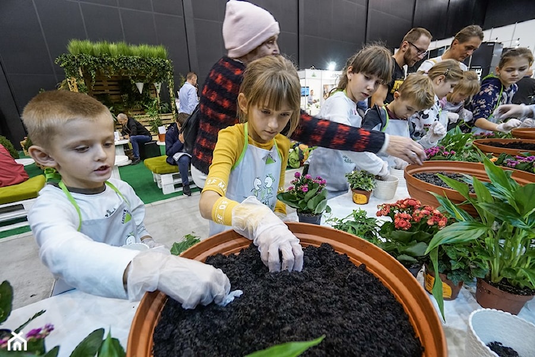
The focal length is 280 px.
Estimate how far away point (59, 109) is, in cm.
67.3
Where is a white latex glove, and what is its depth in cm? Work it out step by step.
Position in the image: (178, 279)
Opposite edges: (128, 269), (241, 294)
Span in the image = √((241 - 128)² + (294 - 269)²) = 116 px
Physical span ≈ 20.5 cm
Depth = focal length · physical span / span in the image = 280 · 20.5 / 116 = 49.5 cm
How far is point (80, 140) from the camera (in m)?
0.68
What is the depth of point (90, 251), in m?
0.51
